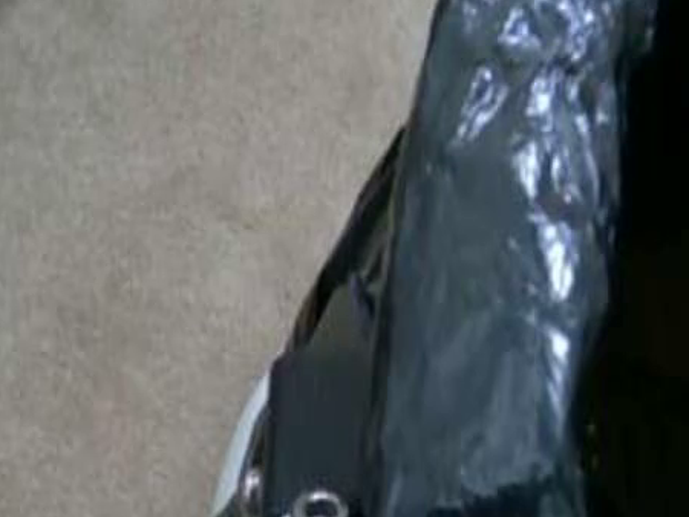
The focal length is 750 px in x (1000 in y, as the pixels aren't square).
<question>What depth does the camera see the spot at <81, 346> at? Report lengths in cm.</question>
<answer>49.9</answer>
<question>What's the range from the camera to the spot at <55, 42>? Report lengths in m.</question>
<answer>0.578</answer>
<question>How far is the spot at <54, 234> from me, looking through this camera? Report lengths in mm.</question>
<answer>521</answer>
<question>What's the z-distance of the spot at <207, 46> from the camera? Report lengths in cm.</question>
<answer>62.3</answer>
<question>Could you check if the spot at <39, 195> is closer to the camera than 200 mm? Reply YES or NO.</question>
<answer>NO.</answer>
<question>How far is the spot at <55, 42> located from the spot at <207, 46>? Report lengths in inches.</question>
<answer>4.7</answer>
